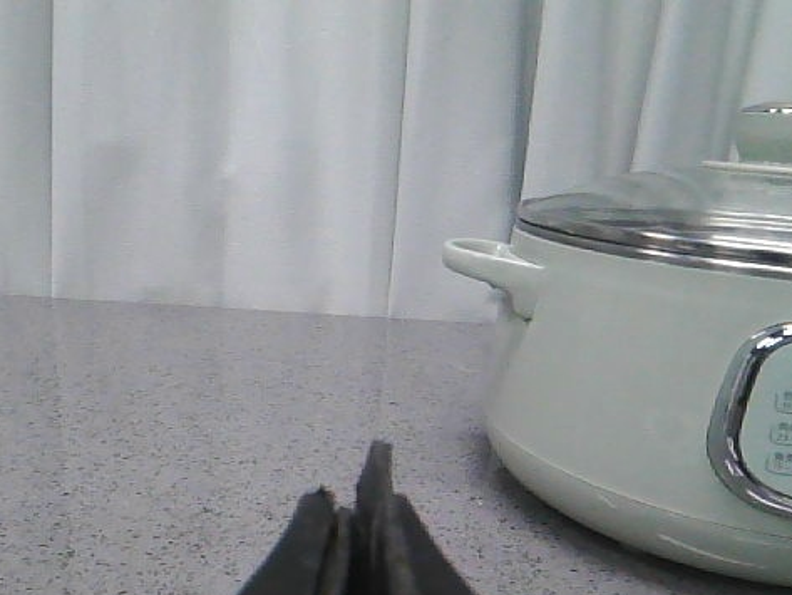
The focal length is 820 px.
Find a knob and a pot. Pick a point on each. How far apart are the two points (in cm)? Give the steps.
Knob: at (789, 133), depth ≈ 36.8 cm
Pot: at (663, 404), depth ≈ 31.4 cm
Gap in the image plane ≈ 14.0 cm
Depth gap = 36.8 - 31.4 = 5.4 cm
Distance = √(gap in the image plane² + depth gap²) = √(14.0² + 5.4²) = 15.0 cm
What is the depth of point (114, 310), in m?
0.747
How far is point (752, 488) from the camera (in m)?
0.300
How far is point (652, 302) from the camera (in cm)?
31.4
